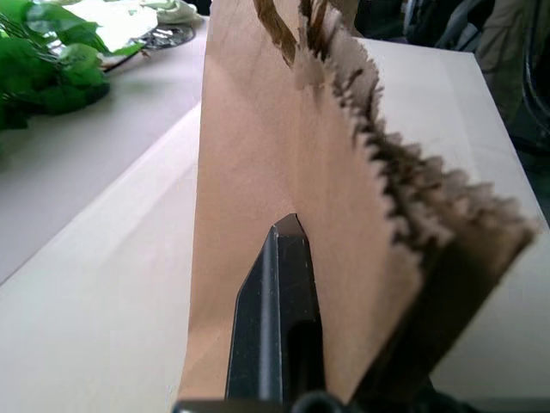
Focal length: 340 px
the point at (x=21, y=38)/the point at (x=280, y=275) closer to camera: the point at (x=280, y=275)
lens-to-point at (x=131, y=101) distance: 418 mm
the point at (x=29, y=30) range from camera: 372 mm
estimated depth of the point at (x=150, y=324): 190 mm
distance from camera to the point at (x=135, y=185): 290 mm
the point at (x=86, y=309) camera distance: 200 mm
